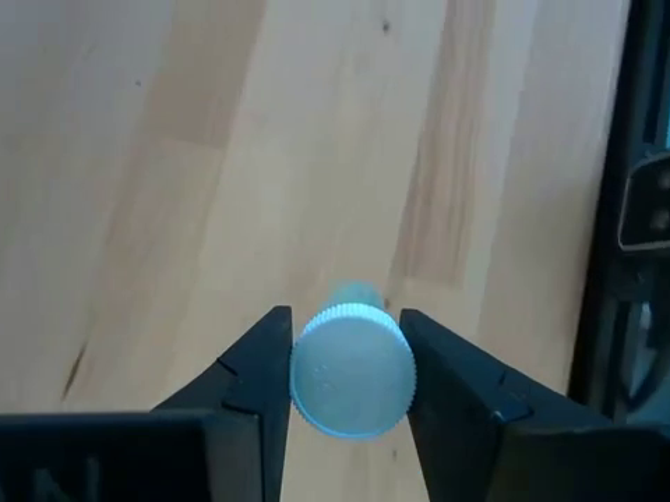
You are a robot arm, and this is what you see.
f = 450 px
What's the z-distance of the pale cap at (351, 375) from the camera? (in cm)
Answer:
about 8.7 centimeters
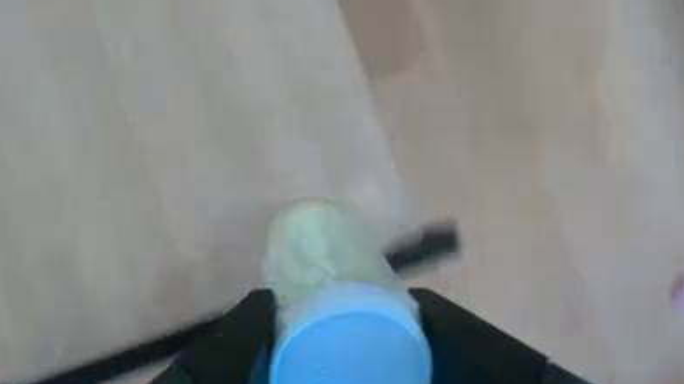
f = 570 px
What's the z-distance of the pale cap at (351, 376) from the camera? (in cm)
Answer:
about 8.7 centimeters
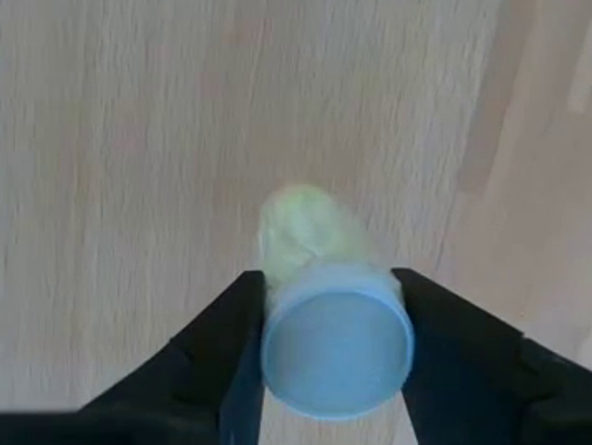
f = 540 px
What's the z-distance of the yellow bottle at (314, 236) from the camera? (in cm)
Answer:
about 14.5 centimeters
